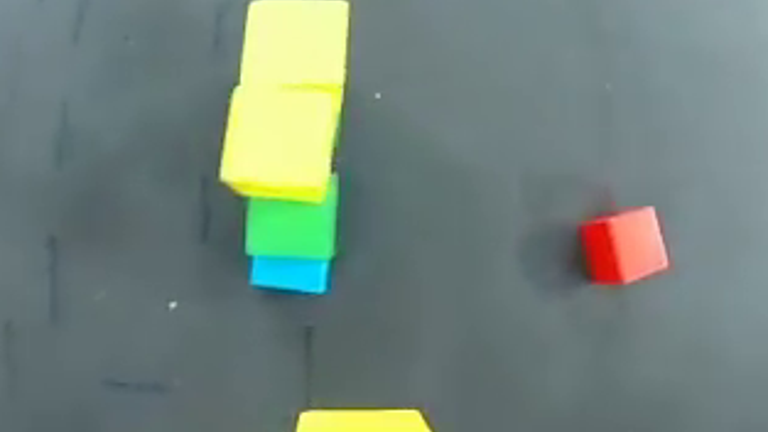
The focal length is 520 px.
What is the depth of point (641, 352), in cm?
24.2
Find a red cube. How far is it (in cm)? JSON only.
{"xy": [622, 244], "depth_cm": 21.2}
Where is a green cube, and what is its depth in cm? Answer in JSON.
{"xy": [283, 227], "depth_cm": 17.6}
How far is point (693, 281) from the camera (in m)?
0.24
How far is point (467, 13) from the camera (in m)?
0.24
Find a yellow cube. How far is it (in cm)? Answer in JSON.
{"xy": [278, 148], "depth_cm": 14.7}
